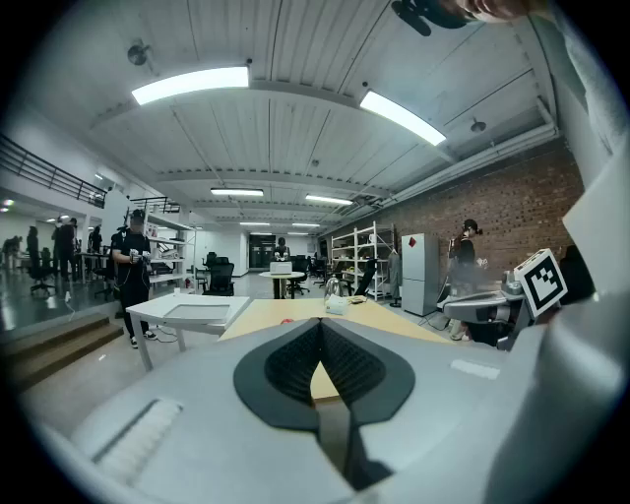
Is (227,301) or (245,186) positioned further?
(245,186)

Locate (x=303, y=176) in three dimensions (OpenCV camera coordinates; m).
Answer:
(-0.295, -1.556, 3.031)

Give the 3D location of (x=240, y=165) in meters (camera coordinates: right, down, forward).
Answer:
(-1.504, -1.622, 2.512)

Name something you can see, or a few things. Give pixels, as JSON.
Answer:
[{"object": "apple", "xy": [286, 320]}]

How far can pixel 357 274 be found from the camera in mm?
4370

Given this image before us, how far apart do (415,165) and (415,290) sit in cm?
245.9

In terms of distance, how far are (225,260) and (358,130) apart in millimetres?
3365

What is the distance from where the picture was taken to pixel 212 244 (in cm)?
553.6

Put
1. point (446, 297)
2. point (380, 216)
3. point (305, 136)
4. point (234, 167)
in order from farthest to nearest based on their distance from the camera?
point (380, 216) > point (234, 167) > point (305, 136) > point (446, 297)

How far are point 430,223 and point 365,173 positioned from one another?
5.759 feet

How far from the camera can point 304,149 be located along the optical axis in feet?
7.220

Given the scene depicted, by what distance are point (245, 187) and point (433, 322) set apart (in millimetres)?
4884

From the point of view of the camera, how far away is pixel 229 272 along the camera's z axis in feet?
9.070

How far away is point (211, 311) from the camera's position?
794mm

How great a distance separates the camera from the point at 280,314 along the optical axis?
3.018 ft

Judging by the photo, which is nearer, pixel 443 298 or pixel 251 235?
pixel 443 298

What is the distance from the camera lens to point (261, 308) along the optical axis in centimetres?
101.0

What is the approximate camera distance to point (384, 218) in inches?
161.24
